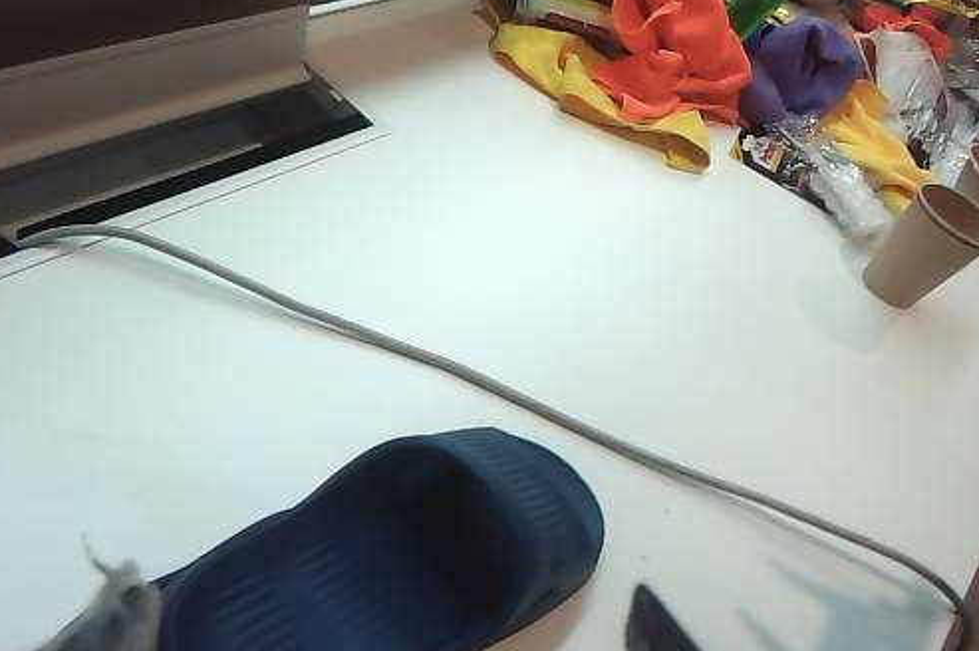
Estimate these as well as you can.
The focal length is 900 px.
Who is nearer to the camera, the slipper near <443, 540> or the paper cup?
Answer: slipper
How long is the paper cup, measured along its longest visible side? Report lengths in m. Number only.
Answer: 0.112
